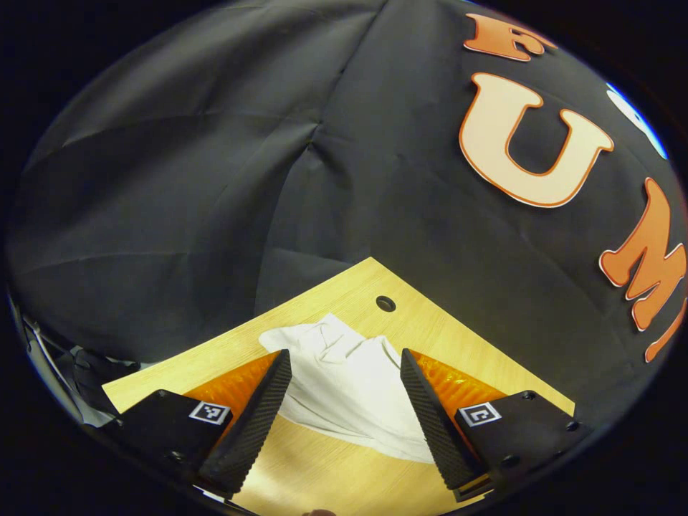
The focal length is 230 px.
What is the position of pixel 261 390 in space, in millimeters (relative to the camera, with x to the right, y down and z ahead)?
(-39, 69, 85)

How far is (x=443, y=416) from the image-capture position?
0.213ft

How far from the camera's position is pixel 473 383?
0.277ft

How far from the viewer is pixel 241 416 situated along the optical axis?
0.06m

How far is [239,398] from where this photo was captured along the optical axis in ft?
0.25

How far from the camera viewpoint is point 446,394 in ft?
0.27

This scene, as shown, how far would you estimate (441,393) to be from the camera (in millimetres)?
83

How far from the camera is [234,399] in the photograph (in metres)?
0.07

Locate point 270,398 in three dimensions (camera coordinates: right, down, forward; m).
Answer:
(-0.036, 0.078, 0.088)

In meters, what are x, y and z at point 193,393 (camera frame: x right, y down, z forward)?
(-0.070, 0.070, 0.071)

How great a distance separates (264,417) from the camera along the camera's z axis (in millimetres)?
76

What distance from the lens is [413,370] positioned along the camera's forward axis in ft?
0.36
